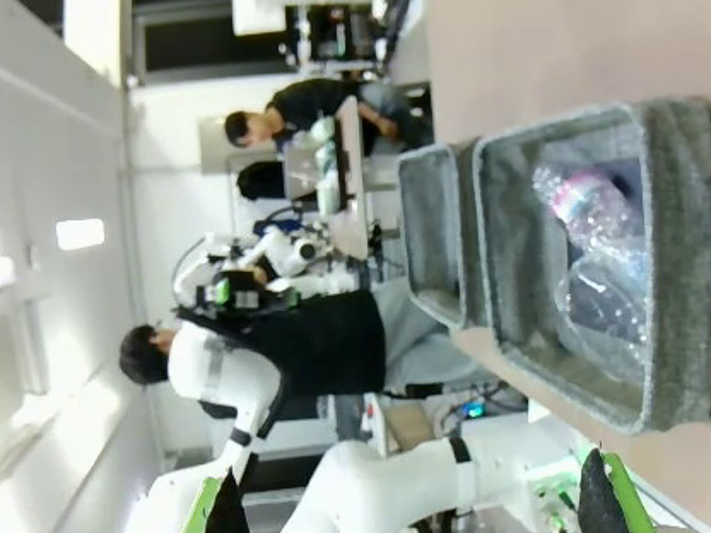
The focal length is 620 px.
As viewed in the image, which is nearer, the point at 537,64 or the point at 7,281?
the point at 537,64

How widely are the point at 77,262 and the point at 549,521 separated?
405.8cm

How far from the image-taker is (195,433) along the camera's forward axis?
17.909ft

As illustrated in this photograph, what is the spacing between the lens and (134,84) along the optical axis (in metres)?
5.84

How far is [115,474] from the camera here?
13.262 feet

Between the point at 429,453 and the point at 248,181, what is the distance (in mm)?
4617

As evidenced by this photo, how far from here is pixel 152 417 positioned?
17.773 ft

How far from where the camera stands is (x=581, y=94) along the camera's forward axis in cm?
54.9

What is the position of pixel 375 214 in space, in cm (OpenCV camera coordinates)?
(7.9, -21.4, 255.6)

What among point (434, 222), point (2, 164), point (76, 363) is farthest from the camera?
point (76, 363)

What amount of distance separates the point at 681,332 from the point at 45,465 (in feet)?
10.93

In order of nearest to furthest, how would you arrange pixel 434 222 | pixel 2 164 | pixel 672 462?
pixel 672 462 < pixel 434 222 < pixel 2 164

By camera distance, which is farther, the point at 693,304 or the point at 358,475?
the point at 358,475

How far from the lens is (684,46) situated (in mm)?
388

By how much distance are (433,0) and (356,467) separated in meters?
0.75

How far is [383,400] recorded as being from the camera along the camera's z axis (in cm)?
251.8

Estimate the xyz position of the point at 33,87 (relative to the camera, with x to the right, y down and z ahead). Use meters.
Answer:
(-2.089, -1.184, 3.596)

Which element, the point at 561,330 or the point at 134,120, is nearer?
the point at 561,330

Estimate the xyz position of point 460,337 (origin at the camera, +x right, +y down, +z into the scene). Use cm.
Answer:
(17.4, 11.7, 102.3)

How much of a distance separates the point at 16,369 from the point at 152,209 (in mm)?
3212

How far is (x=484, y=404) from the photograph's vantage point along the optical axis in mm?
2623

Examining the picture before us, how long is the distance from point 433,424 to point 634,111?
2458 mm

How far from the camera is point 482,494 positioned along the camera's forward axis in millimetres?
883
